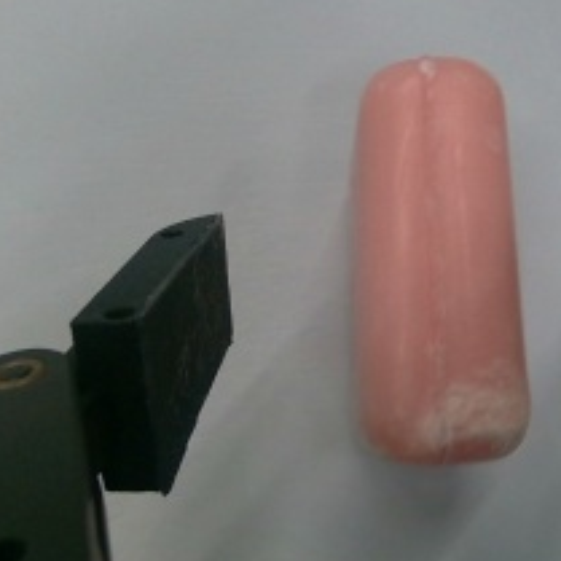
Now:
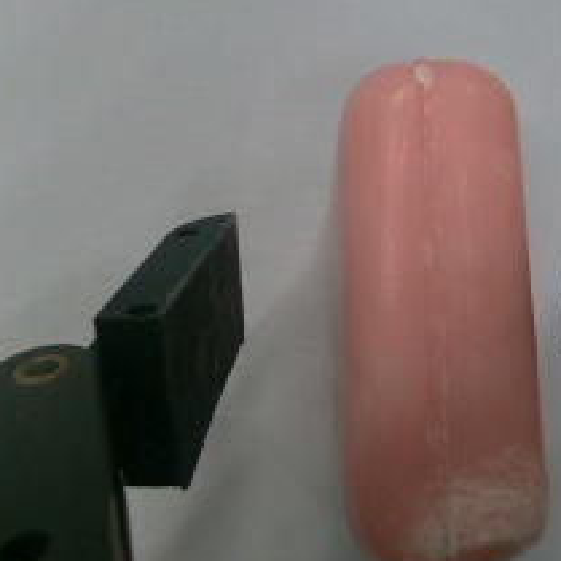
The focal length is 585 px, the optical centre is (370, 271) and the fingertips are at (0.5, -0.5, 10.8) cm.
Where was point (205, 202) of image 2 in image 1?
[232, 195]
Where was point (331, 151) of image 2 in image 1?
[348, 146]
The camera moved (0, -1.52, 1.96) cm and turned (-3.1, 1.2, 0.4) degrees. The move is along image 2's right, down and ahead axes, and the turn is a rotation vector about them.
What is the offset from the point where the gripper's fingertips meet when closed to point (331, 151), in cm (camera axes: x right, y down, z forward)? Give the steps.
In image 1: (348, 146)
Lens distortion: small
Without the rotation = (348, 146) rotated by (3.1, -1.2, -0.4) degrees = (334, 113)
Parallax in y = 113 - 151 = -38 px
Pixels from centre = 113 - 271 = -158 px
Depth = (focal length * move down - pixels from centre * move ahead) / parallax = (585 * (-1.52) - (-158) * 1.96) / (-38) = (-889.2 - (-309.68)) / (-38) = -579.52 / (-38) = 15.3 cm
Right of the camera = (x - centre x) * depth / focal length = (331 - 370) * 15.3 / 585 = -1.0 cm
Down from the camera = (y - centre y) * depth / focal length = (151 - 271) * 15.3 / 585 = -3.1 cm
From the fingertips = (right, down, depth) - fingertips = (-1.0, -3.1, 15.3) - (0.5, -0.5, 10.8) = (-1.5, -2.6, 4.5) cm
Would closing now pinch that exact spot? no
